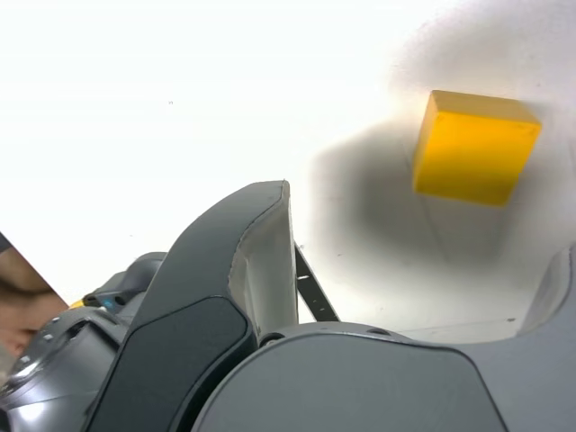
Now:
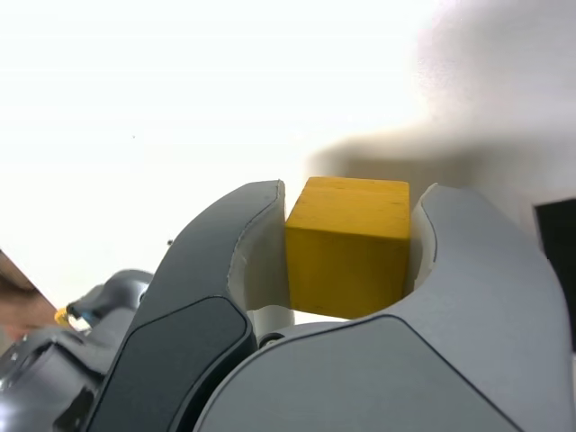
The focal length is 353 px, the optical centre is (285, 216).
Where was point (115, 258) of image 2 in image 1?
[139, 241]
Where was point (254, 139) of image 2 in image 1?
[303, 98]
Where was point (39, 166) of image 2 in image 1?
[62, 144]
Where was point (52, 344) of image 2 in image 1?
[87, 323]
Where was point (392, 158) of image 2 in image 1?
hidden
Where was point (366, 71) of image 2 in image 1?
[425, 18]
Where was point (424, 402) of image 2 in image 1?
out of view
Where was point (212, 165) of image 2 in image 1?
[256, 128]
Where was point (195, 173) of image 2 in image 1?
[236, 139]
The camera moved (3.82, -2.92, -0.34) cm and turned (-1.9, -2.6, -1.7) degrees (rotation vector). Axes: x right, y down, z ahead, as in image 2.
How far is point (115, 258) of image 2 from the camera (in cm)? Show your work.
In image 1: (139, 241)
Lens distortion: small
With the camera's turn undone = (139, 241) rotated by (1.9, 2.6, 1.7) degrees = (157, 225)
Disparity in x = 157 - 115 = 42 px
Pixels from centre = 157 - 285 = -128 px
Depth = (focal length · move right - pixels from centre · move ahead) / disparity = (353 · 3.82 - (-128) · (-0.34)) / 42 = (1348.46 - 43.52) / 42 = 1304.94 / 42 = 31.1 cm
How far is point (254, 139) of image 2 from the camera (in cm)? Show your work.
In image 1: (303, 98)
Lens distortion: small
With the camera's turn undone = (303, 98) rotated by (1.9, 2.6, 1.7) degrees = (323, 85)
Disparity in x = 323 - 254 = 69 px
Pixels from centre = 323 - 285 = 38 px
Depth = (focal length · move right - pixels from centre · move ahead) / disparity = (353 · 3.82 - 38 · (-0.34)) / 69 = (1348.46 - (-12.92)) / 69 = 1361.38 / 69 = 19.7 cm
